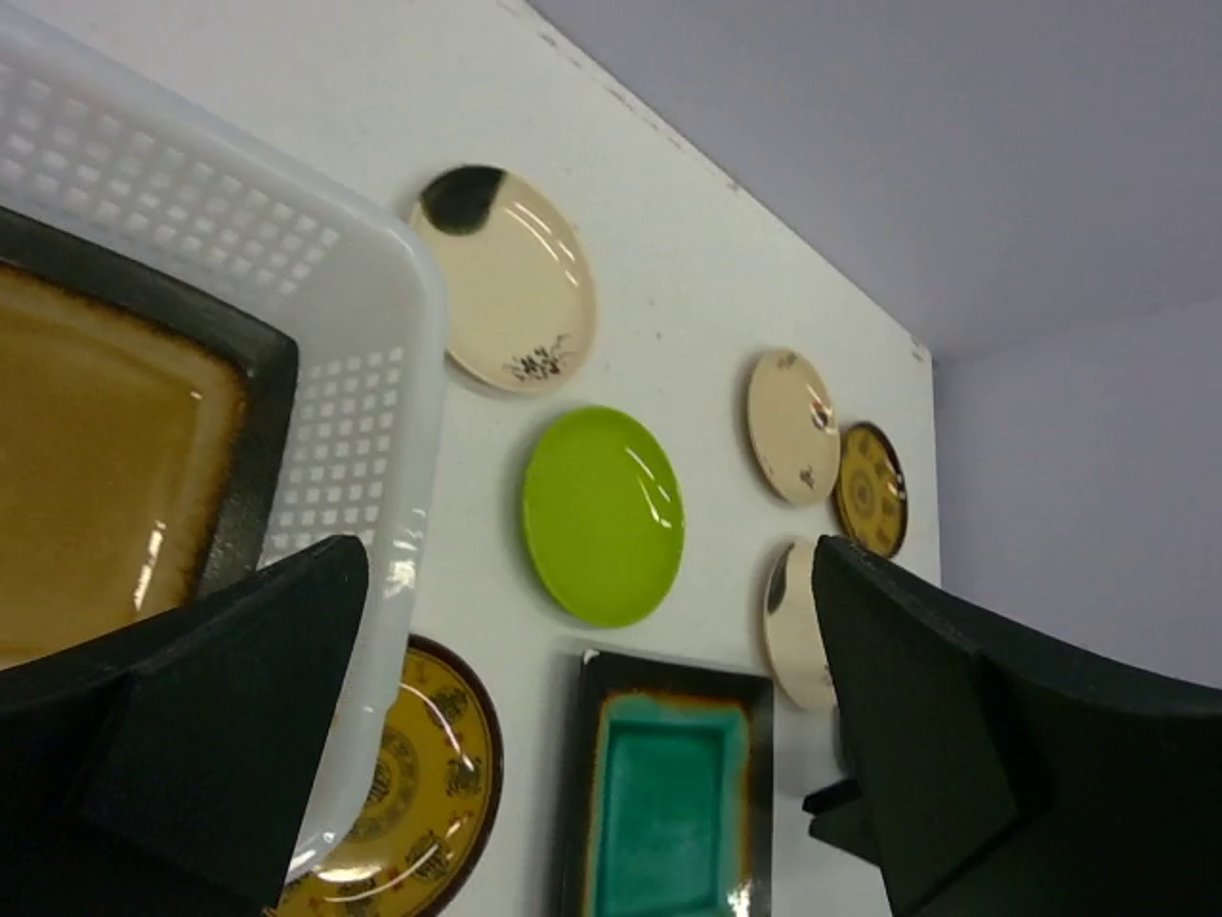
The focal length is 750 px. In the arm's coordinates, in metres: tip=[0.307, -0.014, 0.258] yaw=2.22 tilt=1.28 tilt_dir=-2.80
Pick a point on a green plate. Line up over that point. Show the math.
Green plate: at (600, 491)
Spot straight below the gripper: (189, 616)
Error right in the image ≈ 0.245 m
Error up in the image ≈ 0.096 m
Image right, in the arm's axes = (cos(yaw), sin(yaw)) = (cos(2.22), sin(2.22)) = (-0.605, 0.797)
Image up, in the arm's axes = (-sin(yaw), cos(yaw)) = (-0.797, -0.605)
Move = error right × image right + error up × image up = 0.245 × (-0.605, 0.797) + 0.096 × (-0.797, -0.605) = (-0.225, 0.137) m
Target = tip + move = (0.307, -0.014) + (-0.225, 0.137) = (0.082, 0.123) m
Length of the move = √((-0.225)² + 0.137²) = 0.263 m
Lined up before moving (within 0.02 m)? 0.263 ≥ 0.02, so no
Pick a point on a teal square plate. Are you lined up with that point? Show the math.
Teal square plate: at (669, 810)
Spot straight below the gripper: (189, 616)
Error right in the image ≈ 0.312 m
Error up in the image ≈ -0.116 m
Image right, in the arm's axes = (cos(yaw), sin(yaw)) = (cos(2.22), sin(2.22)) = (-0.605, 0.797)
Image up, in the arm's axes = (-sin(yaw), cos(yaw)) = (-0.797, -0.605)
Move = error right × image right + error up × image up = 0.312 × (-0.605, 0.797) + (-0.116) × (-0.797, -0.605) = (-0.096, 0.319) m
Target = tip + move = (0.307, -0.014) + (-0.096, 0.319) = (0.211, 0.305) m
Length of the move = √((-0.096)² + 0.319²) = 0.333 m
Lined up (within 0.02 m)? 0.333 ≥ 0.02, so no
